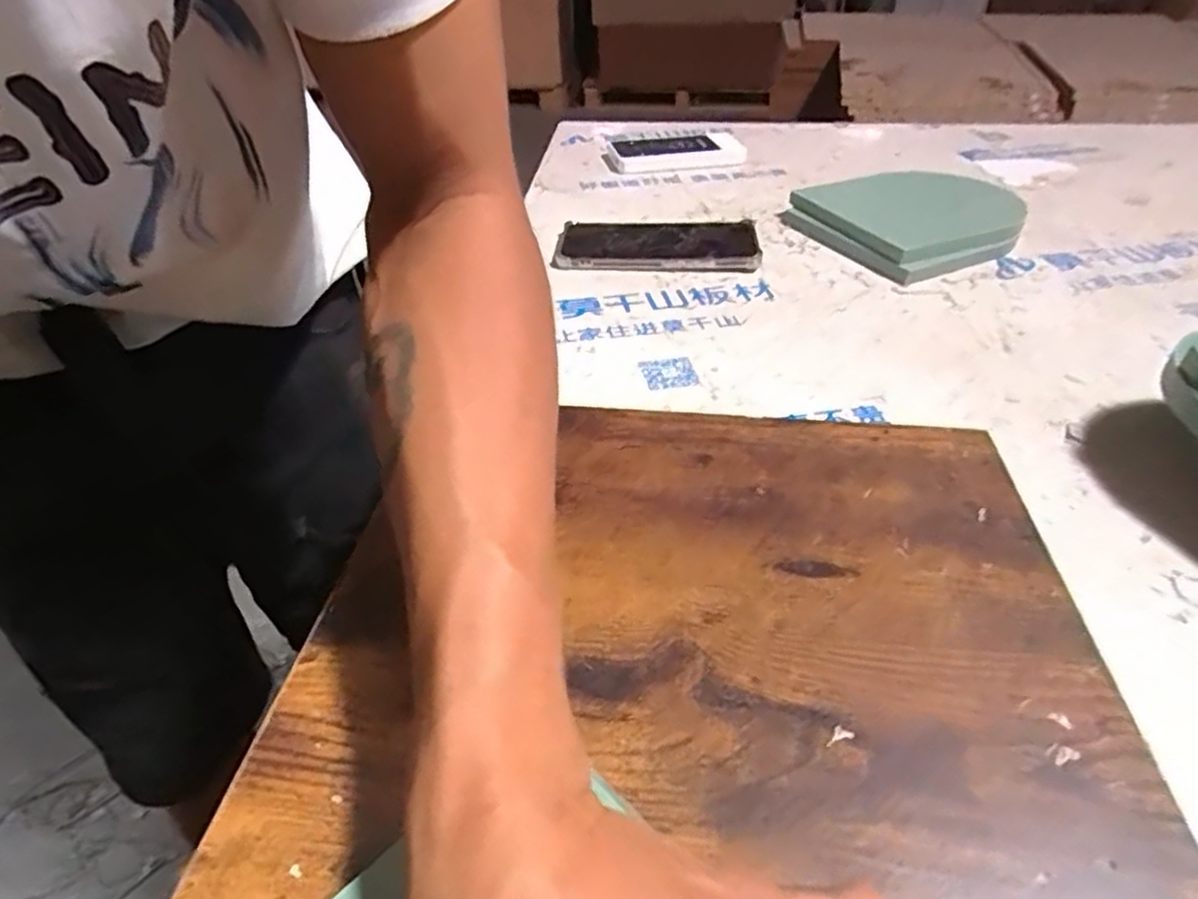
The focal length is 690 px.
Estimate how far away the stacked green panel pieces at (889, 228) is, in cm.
60.0
